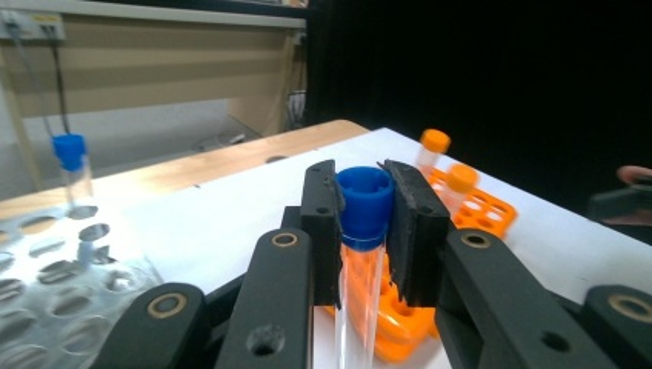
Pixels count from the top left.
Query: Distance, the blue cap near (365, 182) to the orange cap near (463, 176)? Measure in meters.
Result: They're about 0.145 meters apart.
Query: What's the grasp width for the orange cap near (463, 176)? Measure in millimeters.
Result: It measures about 19 millimeters.
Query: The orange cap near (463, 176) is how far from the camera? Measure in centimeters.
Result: Somewhere near 22.7 centimeters.
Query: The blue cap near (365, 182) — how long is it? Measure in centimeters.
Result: I'd say 2.6 centimeters.
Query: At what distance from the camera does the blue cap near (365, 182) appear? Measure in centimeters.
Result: Looks like 10.7 centimeters.
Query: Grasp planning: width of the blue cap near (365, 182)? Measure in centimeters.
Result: My estimate is 1.3 centimeters.
